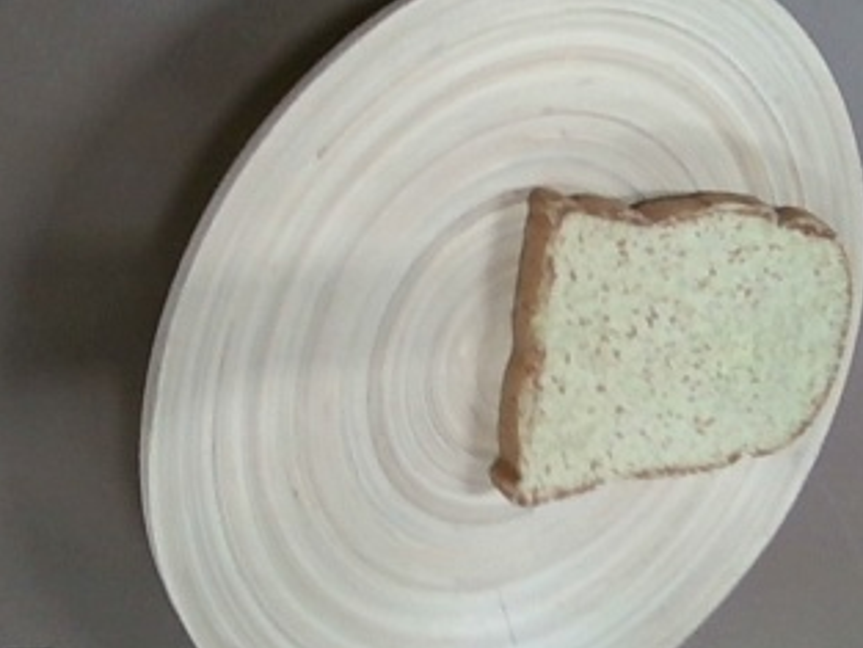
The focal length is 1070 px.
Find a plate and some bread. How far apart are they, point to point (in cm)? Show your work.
Plate: at (354, 470), depth ≈ 36.6 cm
Bread: at (682, 346), depth ≈ 40.3 cm
Gap across the image ≈ 12.7 cm
Depth gap = 40.3 − 36.6 = 3.7 cm
Straight-line distance = √(gap across the image² + depth gap²) = √(12.7² + 3.7²) = 13.2 cm
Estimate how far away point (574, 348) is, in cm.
38.3
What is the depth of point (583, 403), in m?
0.393
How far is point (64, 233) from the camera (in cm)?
30.6
